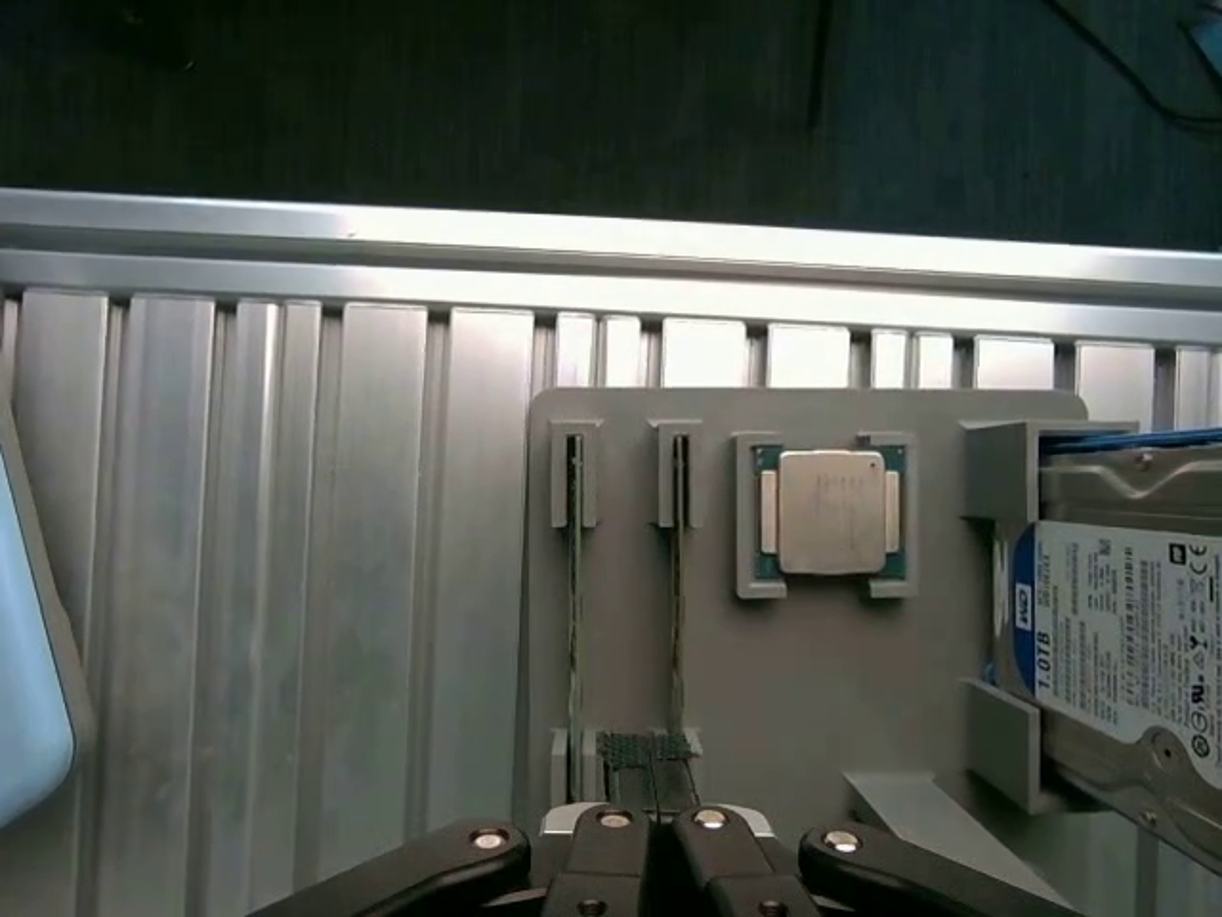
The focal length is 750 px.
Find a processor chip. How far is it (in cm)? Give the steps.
Location: (829, 488)
Edge pixels: (832, 451), (832, 574)
Size in pixels = 574 - 451 = 123 px
Actual size ≈ 4.3 cm
Distance from the camera = focal length · actual size / size in pixels = 750 · 4.3 / 123 = 26.2 cm
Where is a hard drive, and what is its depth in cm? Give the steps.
Location: (1110, 619)
Edge pixels: (1108, 438), (1108, 805)
Size in pixels = 805 - 438 = 367 px
Actual size ≈ 10.6 cm
Distance from the camera = focal length · actual size / size in pixels = 750 · 10.6 / 367 = 21.7 cm
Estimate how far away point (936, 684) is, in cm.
27.6
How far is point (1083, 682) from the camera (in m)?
0.221
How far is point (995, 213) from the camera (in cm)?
115.6
